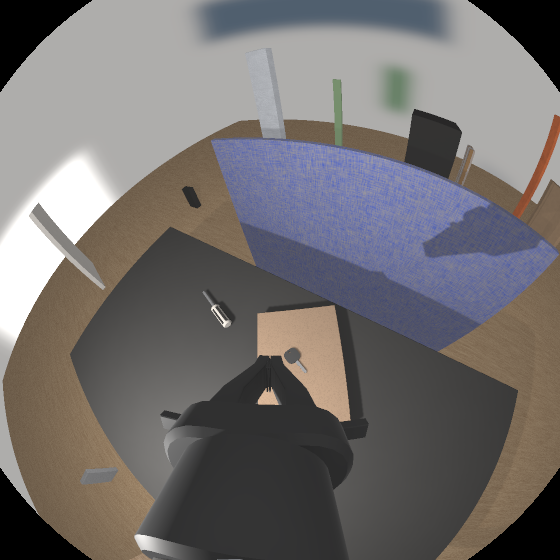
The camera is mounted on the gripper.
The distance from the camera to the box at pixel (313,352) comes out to 379 mm.
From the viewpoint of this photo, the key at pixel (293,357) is 376 mm away.
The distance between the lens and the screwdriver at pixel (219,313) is 466 mm.
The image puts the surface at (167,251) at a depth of 653 mm.
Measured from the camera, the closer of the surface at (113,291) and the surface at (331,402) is the surface at (331,402).
